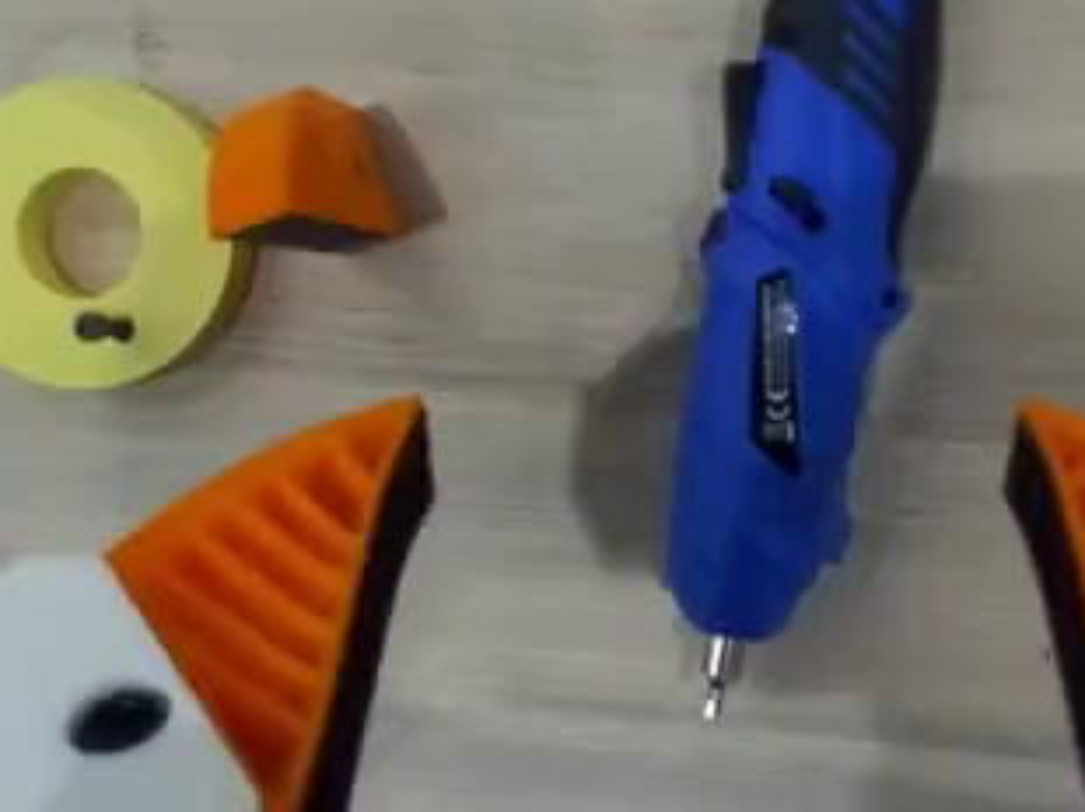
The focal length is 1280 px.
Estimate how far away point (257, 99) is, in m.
0.374
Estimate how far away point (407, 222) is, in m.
0.373
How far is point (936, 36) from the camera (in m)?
0.338
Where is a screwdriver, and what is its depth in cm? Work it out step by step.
Pixel: (792, 274)
Opposite edges: (701, 268), (905, 298)
Size in pixels = √((905 − 701)² + (298 − 268)²) = 206 px
True size ≈ 5.4 cm
Distance = focal length × true size / size in pixels = 1280 × 5.4 / 206 = 33.6 cm
